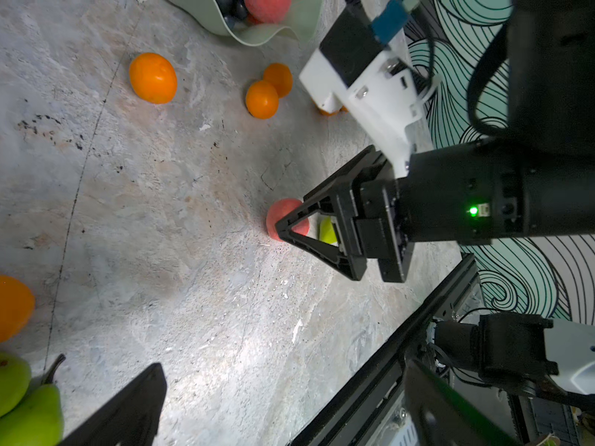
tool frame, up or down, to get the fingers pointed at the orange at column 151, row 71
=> Up
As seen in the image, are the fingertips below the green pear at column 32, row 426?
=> No
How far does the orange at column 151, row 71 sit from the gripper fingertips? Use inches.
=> Approx. 7.9 in
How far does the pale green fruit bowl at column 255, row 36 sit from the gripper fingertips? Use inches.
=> Approx. 9.3 in
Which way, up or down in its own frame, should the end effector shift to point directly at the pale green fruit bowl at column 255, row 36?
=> Up
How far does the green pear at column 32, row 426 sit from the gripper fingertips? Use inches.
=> Approx. 5.1 in
